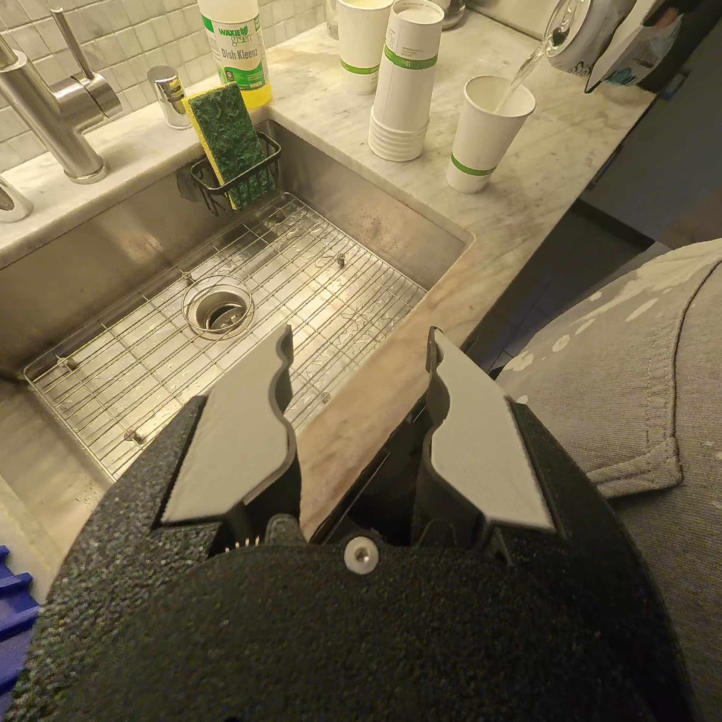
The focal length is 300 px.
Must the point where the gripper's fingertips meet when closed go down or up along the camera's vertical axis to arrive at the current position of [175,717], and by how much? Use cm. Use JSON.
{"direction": "down", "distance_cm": 5.7}

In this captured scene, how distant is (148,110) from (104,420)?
49.1 centimetres

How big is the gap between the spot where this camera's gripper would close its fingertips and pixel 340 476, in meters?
0.190

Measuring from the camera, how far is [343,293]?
0.585 meters

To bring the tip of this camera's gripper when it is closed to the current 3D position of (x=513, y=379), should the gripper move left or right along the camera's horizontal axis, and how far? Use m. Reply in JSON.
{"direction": "right", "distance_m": 0.138}

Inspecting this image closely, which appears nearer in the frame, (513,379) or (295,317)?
(513,379)

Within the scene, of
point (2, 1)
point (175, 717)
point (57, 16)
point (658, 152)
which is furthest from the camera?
point (658, 152)

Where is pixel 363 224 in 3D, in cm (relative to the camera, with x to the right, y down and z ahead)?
(0.4, -25.9, 57.6)

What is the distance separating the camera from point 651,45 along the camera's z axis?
30.8 cm

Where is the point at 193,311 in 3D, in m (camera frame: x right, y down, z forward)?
(-0.304, -0.090, 0.548)

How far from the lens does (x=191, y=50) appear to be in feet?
1.596

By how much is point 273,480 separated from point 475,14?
42.21 inches

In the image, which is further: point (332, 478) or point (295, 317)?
point (295, 317)

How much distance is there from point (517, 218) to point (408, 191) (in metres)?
0.165

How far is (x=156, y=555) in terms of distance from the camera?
55 mm

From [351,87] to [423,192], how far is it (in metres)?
0.264

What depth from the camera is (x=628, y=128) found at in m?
0.561

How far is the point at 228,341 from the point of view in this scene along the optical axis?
53.1 cm

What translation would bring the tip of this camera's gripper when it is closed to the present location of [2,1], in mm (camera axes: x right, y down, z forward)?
(-393, -380, 179)

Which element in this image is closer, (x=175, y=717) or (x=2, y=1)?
(x=175, y=717)

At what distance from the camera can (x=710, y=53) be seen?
42.67 inches

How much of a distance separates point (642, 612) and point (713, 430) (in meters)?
0.128

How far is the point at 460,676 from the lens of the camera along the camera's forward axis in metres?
0.040

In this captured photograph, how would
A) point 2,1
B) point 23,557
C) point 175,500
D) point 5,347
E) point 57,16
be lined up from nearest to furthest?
point 175,500 → point 23,557 → point 57,16 → point 2,1 → point 5,347

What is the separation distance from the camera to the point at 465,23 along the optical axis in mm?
674

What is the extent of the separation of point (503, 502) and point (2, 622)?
1.103ft

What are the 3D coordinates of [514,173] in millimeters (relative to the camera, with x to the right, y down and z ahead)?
(247, -302, 488)
